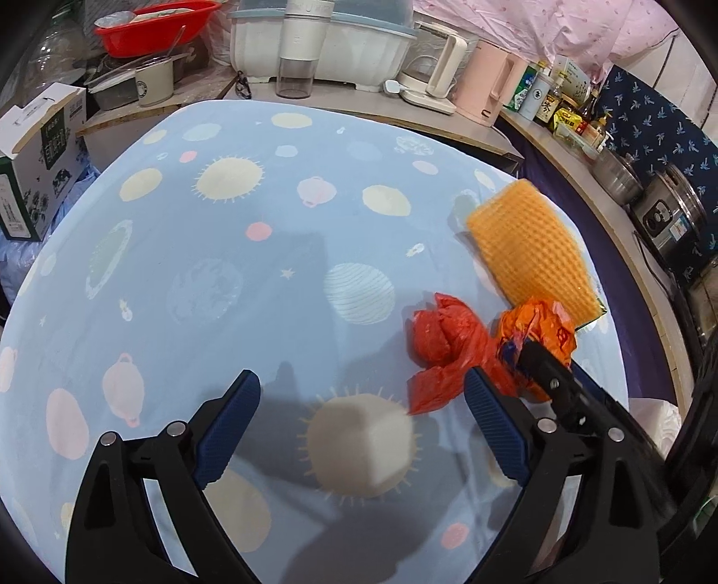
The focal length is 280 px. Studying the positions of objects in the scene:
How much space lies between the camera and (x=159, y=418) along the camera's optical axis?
0.360ft

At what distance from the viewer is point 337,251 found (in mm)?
197

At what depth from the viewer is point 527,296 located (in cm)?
19.7

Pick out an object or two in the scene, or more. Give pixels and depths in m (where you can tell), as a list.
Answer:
- pale plastic bag (660, 418)
- cardboard box (35, 157)
- pink jug (488, 85): 0.504 m
- red basin (148, 27)
- red bag (442, 346): 0.151 m
- covered dish rack (327, 51)

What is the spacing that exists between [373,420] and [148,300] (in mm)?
159

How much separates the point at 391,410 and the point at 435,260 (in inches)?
4.88

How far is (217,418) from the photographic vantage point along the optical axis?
76mm

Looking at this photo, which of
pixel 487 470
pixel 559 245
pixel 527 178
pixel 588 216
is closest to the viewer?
pixel 487 470

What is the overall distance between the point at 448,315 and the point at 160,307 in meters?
0.18

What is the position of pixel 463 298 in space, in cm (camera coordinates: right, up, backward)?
(8.0, -0.6, -20.4)

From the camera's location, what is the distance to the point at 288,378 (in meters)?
0.14

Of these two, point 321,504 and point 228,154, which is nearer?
point 321,504

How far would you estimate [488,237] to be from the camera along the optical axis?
0.21 metres

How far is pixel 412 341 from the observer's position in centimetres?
17.3

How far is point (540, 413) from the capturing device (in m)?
0.17

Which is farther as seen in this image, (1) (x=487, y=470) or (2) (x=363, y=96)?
(2) (x=363, y=96)

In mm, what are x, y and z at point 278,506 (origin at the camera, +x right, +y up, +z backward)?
(-42, -109, -105)

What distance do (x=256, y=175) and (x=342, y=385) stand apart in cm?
19.3
